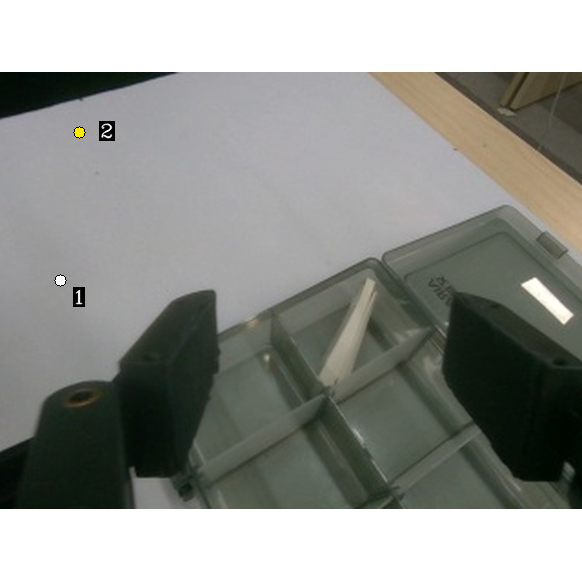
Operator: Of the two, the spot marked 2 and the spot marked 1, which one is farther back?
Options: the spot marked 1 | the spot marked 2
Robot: the spot marked 2
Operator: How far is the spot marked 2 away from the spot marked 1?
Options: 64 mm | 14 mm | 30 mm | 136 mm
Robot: 136 mm
